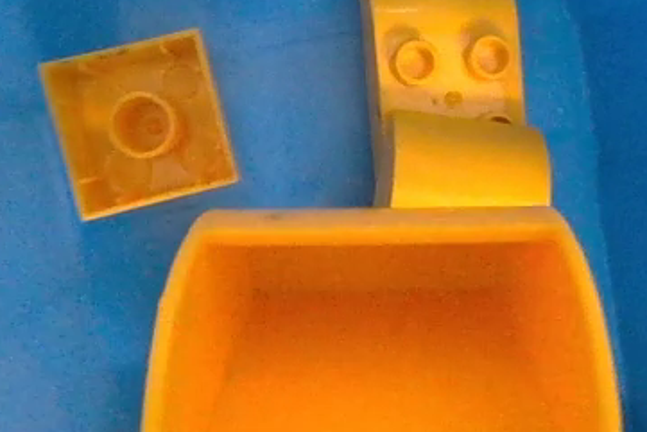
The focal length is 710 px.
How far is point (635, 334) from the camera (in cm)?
16.5
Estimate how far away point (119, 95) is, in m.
0.142
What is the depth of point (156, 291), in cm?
16.3
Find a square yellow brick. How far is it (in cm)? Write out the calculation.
Pixel: (135, 110)
Opposite edges: (61, 143), (219, 102)
Span in pixels = sqrt((219 - 61)**2 + (143 - 102)**2) = 163 px
Actual span ~ 3.2 cm
Distance from the camera = focal length * actual span / span in pixels = 710 * 3.2 / 163 = 13.9 cm
